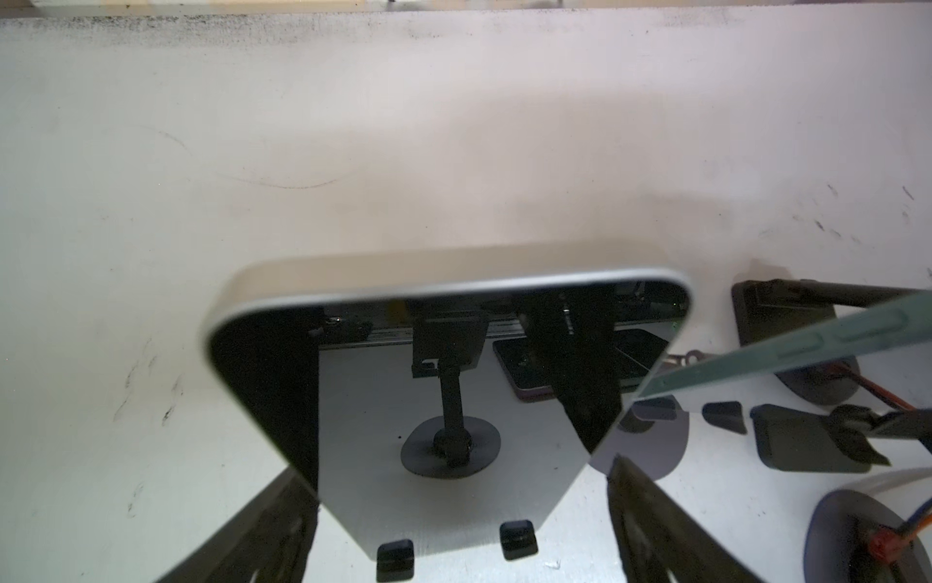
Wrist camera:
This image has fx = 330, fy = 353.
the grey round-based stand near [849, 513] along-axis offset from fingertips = 5.8 centimetres.
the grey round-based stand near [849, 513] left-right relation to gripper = Right.
